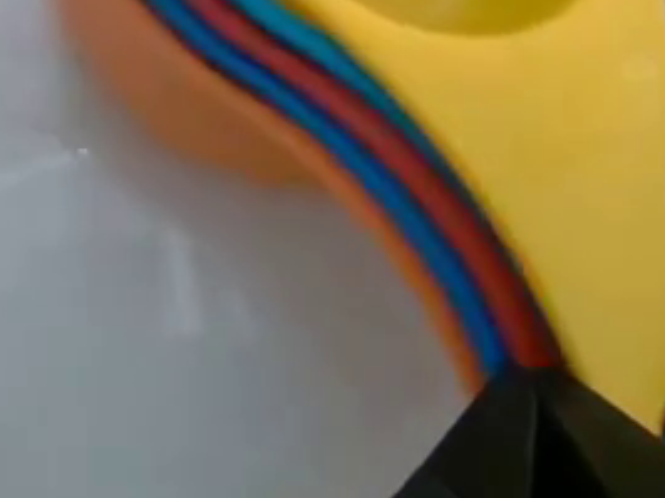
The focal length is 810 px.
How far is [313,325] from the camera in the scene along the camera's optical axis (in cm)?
15.9

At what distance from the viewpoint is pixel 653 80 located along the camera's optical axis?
0.109m

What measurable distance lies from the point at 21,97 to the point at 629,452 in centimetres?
11.8

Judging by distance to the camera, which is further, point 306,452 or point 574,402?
point 306,452

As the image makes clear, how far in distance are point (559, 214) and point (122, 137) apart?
85 millimetres

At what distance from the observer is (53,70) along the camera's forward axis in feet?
0.489

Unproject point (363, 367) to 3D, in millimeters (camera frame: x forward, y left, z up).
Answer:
(161, -7, -24)

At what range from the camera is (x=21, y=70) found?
147mm

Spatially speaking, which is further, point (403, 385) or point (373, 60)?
point (403, 385)

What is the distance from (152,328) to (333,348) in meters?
0.034

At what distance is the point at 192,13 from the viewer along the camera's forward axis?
0.306 feet

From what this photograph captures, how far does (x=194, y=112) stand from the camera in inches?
5.81

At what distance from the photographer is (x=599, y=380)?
0.336 feet

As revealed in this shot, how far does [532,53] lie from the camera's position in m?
0.100

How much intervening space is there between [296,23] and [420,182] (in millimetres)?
23

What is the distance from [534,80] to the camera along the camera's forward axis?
3.92 inches

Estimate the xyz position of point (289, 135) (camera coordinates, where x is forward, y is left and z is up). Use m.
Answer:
(0.100, 0.005, 0.014)

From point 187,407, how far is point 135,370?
1.1cm

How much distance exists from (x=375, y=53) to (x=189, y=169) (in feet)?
0.236

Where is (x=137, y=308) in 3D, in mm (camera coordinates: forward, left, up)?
(149, 34, -11)
